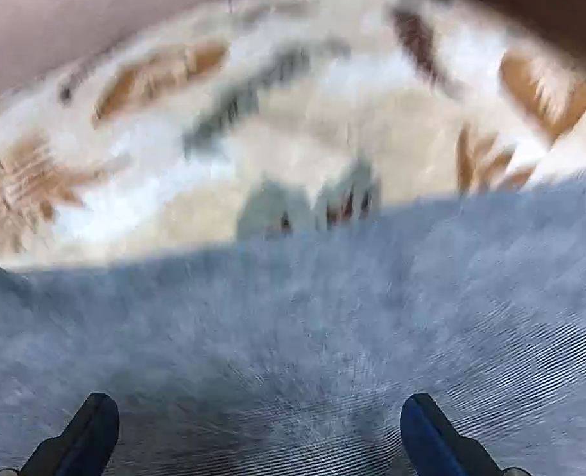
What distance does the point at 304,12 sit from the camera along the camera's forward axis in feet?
1.412

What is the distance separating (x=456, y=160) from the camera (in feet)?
0.723

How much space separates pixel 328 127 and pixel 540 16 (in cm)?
46.2

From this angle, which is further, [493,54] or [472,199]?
[493,54]

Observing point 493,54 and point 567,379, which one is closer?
point 567,379

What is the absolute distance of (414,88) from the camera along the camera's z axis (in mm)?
292

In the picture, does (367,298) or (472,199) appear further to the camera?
(472,199)

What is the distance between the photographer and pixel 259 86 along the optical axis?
30.2 centimetres

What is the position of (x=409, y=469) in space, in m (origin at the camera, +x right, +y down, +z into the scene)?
(0.045, 0.083, 0.123)

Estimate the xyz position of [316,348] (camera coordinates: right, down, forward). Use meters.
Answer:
(0.010, 0.045, 0.157)

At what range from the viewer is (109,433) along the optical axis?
0.301 feet

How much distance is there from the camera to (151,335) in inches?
6.59

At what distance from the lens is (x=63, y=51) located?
45.9 centimetres

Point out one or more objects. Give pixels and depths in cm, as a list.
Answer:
- blue-grey corduroy pants [258, 364]: 15.5 cm
- cream blanket [156, 151]: 26.3 cm

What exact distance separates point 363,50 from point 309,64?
75 mm

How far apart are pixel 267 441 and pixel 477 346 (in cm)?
9.5

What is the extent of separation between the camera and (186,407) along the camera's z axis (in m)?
0.144

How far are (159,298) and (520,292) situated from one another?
6.78 inches
